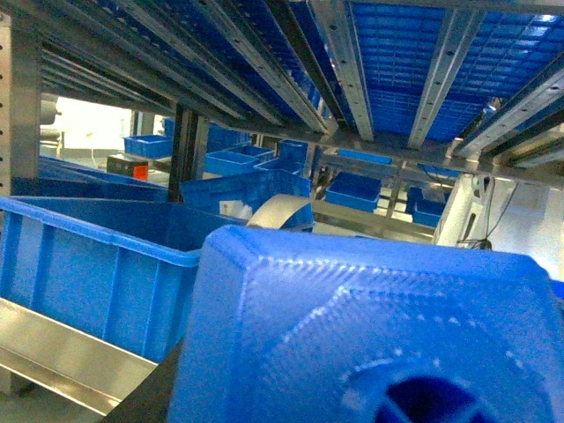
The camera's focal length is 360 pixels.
Work out how far the spot at (329, 25) is from the camera's viewpoint.
Maybe 45.6 cm.

Is the spot at (307, 140) further back in the scene than the spot at (111, 391)? Write 1 for yes and 0 for no.
1

Does the spot at (233, 181) lie beyond 50 cm of the camera? Write 1 for yes and 0 for no.
1

farther from camera: the spot at (471, 14) or the spot at (21, 310)?
It would be the spot at (21, 310).

Report the depth value at the spot at (463, 315).
6.0 cm, roughly.

